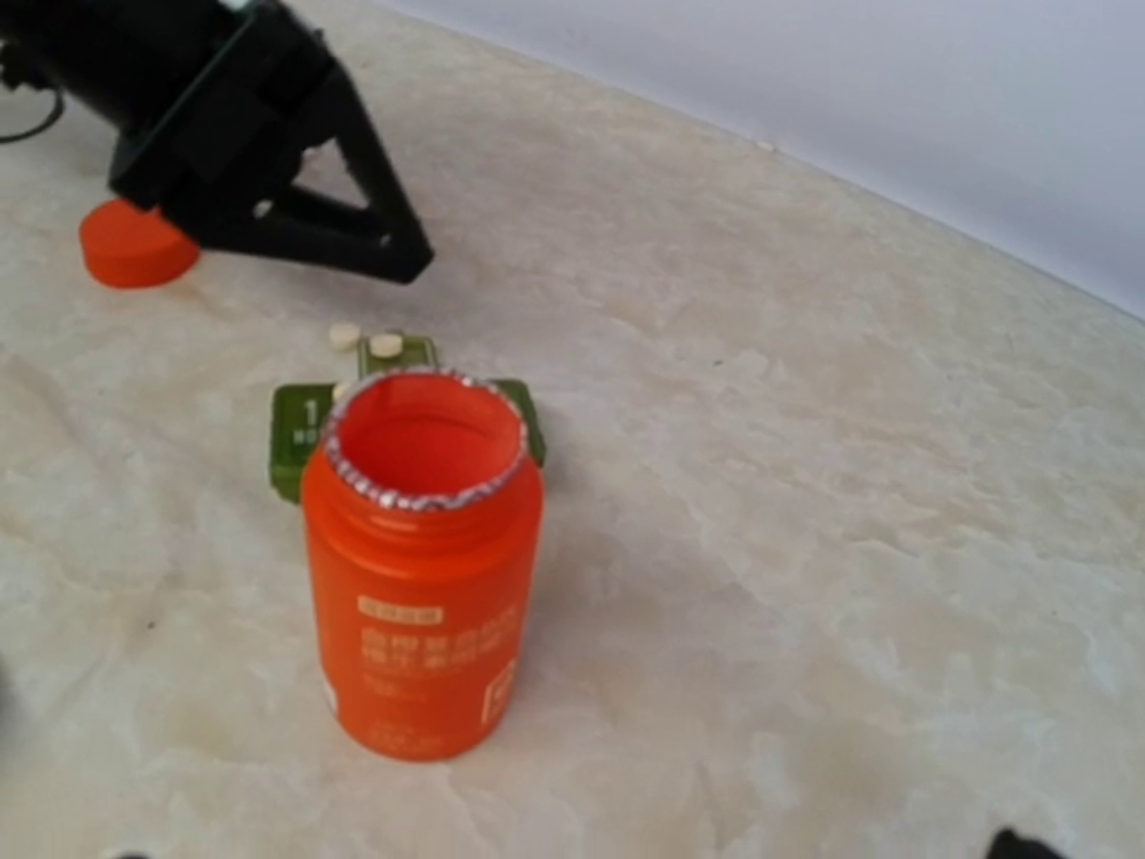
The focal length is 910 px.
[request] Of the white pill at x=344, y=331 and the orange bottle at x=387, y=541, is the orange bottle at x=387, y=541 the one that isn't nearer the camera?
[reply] no
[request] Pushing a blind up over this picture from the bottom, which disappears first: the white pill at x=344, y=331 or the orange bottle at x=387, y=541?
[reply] the orange bottle
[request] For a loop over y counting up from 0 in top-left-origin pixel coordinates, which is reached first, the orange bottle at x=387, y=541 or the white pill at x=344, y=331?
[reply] the white pill
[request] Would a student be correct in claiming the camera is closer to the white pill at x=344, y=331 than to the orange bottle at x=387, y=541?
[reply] no
